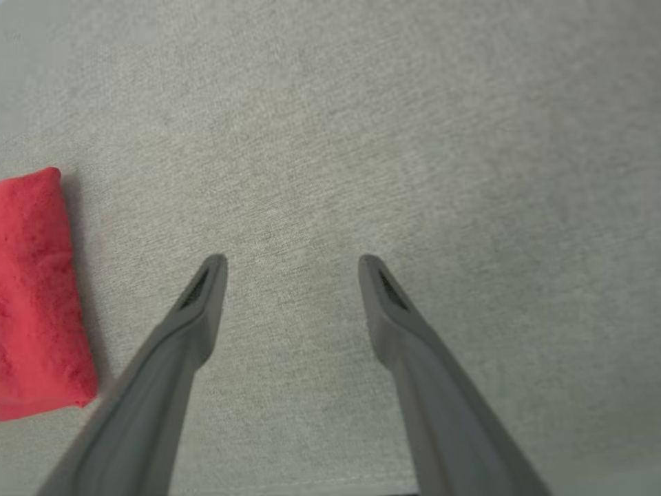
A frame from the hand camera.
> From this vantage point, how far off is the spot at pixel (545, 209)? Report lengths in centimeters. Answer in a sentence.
The camera sees the spot at pixel (545, 209) at a depth of 14.0 cm.
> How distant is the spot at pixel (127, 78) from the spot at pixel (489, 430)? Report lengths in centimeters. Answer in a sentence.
The distance separating the spot at pixel (489, 430) and the spot at pixel (127, 78) is roughly 25.0 cm.
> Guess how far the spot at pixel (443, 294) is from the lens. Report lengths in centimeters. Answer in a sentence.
From the viewpoint of this photo, the spot at pixel (443, 294) is 14.7 cm away.
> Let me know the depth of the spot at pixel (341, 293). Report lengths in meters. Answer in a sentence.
The distance from the camera to the spot at pixel (341, 293) is 0.156 m.
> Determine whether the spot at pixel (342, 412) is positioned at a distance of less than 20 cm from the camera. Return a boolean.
True
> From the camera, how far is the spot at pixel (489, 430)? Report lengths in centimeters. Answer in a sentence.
The spot at pixel (489, 430) is at a depth of 6.5 cm.
